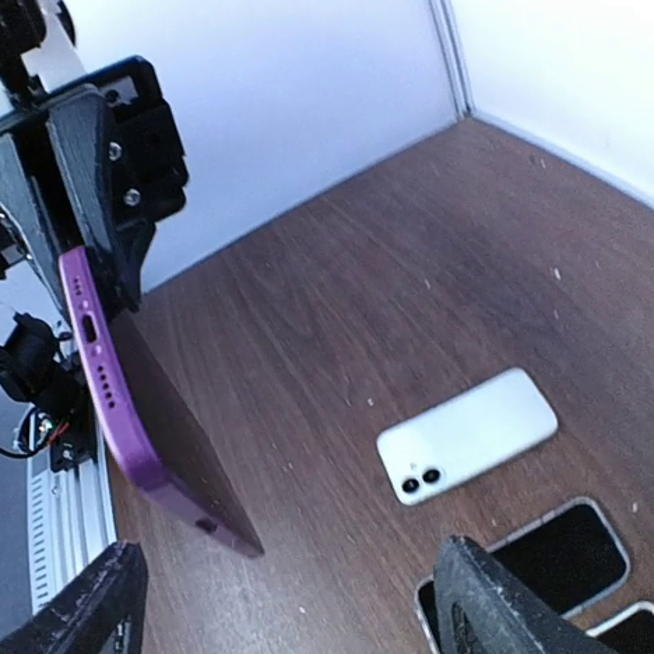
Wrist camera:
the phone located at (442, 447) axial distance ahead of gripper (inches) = 9
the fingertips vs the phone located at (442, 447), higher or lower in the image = lower
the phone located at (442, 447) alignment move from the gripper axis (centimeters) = right by 13, then down by 16
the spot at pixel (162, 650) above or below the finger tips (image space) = below
